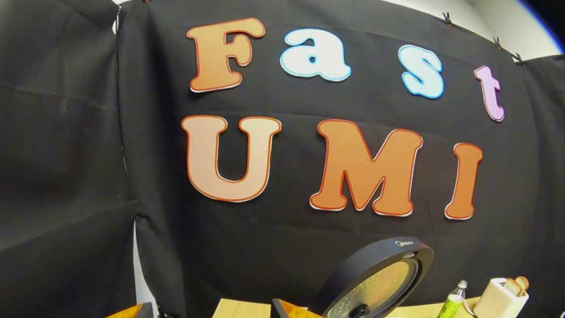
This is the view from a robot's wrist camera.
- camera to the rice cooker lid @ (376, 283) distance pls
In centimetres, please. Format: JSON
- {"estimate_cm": 37.9}
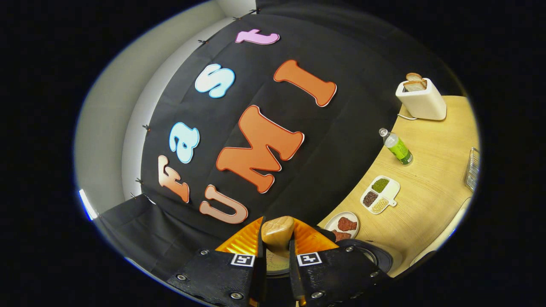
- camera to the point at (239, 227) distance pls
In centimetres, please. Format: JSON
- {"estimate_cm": 82.3}
